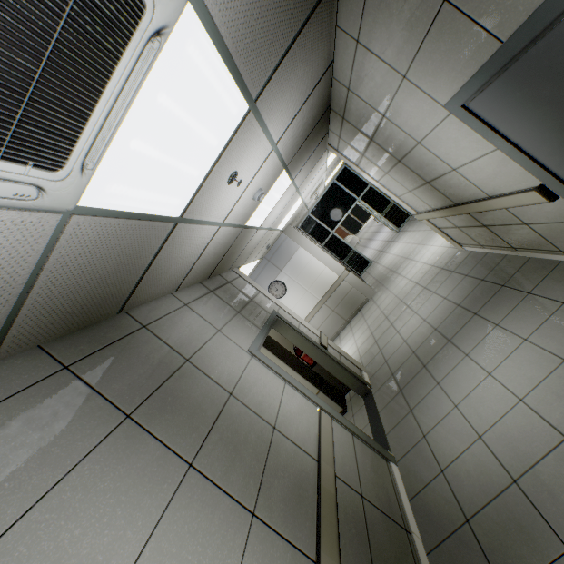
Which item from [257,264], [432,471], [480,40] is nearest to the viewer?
[480,40]

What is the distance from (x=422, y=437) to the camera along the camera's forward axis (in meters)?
3.34

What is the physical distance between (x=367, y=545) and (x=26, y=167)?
300cm

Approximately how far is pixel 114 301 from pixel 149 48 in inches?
70.2

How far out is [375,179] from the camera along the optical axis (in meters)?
5.50

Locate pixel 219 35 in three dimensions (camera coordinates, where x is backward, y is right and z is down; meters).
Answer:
(-1.38, -0.30, -1.17)

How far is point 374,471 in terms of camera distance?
3.02 meters

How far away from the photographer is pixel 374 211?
1140cm

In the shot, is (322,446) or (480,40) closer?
(480,40)

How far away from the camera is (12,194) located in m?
0.97

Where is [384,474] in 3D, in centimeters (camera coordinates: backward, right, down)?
(-310, 109, 205)

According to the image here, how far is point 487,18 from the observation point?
155cm

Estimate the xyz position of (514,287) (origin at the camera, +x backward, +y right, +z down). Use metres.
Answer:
(-3.68, 2.94, 0.07)

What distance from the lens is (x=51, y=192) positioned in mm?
1082

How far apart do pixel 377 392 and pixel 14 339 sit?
470 centimetres

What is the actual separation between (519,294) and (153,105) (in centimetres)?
421

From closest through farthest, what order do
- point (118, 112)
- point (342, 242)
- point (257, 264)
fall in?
point (118, 112), point (257, 264), point (342, 242)

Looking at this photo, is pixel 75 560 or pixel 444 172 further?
pixel 444 172

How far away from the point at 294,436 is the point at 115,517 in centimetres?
162

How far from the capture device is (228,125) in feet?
6.46

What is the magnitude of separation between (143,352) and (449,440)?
310 centimetres

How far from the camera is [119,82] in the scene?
40.3 inches

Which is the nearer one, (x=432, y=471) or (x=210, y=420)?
(x=210, y=420)
